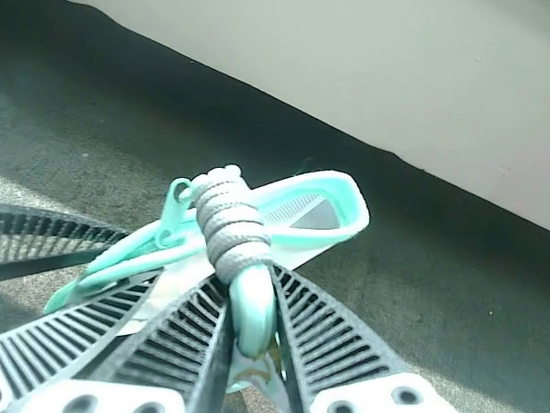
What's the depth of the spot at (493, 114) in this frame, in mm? About 413 mm
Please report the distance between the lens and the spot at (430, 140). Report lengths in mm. About 461 mm
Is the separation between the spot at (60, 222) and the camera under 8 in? Yes
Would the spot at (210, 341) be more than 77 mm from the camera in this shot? Yes
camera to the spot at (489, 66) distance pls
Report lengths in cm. About 38.1 cm
